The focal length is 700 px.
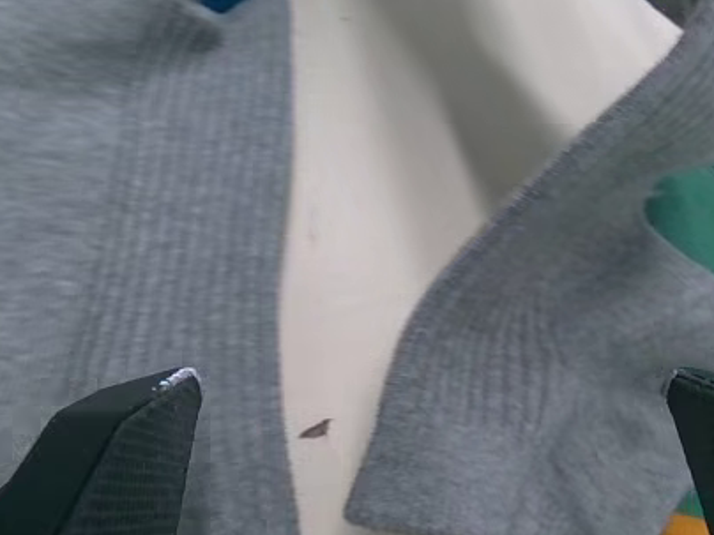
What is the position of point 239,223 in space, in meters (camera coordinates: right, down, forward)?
(-0.025, -0.009, 0.148)

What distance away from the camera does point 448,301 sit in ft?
0.394

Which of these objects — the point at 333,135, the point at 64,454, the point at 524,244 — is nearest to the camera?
the point at 64,454

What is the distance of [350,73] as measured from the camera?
0.190 metres

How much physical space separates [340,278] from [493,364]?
0.040 meters

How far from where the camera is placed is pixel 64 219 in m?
0.137

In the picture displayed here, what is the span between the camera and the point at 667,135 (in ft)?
0.363

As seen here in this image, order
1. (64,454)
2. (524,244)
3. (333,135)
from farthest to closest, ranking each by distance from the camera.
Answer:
(333,135) → (524,244) → (64,454)

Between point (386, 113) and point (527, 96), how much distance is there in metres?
0.051

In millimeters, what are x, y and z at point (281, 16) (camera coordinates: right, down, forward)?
(-20, -66, 188)

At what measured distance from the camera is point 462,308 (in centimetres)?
12.4

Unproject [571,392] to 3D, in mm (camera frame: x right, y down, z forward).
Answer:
(44, 26, 138)

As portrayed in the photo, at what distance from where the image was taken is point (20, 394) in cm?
11.6

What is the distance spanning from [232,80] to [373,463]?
0.332ft

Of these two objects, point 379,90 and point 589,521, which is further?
point 379,90

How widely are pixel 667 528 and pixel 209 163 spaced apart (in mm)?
123

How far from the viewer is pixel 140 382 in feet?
0.299

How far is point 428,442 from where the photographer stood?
0.402 ft

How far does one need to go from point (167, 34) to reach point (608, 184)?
108mm

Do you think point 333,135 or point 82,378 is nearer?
point 82,378

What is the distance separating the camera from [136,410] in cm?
8.0

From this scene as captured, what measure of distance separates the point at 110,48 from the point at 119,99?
12 mm

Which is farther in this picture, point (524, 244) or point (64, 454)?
point (524, 244)
